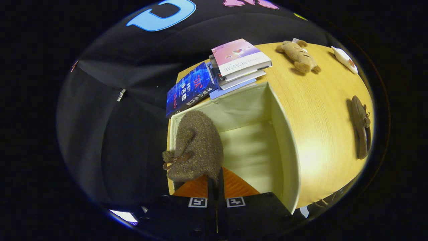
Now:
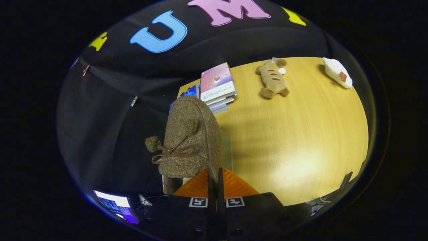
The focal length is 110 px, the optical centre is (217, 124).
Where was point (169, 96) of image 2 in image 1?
[164, 86]
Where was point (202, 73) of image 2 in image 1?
[213, 49]
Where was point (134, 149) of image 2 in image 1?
[124, 155]
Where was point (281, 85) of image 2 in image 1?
[313, 62]
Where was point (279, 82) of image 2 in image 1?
[310, 58]
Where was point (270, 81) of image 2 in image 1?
[302, 57]
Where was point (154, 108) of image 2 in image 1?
[146, 102]
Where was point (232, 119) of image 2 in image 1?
hidden
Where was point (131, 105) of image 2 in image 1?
[118, 99]
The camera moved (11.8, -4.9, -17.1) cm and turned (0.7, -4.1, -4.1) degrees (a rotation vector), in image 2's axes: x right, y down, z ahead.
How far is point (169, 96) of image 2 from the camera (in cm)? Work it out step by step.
Match in image 1: (164, 86)
Lens distortion: too large to triangulate
Estimated depth ≈ 96.3 cm
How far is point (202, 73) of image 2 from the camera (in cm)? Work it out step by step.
Match in image 1: (213, 49)
Lens distortion: too large to triangulate
Estimated depth ≈ 54.9 cm
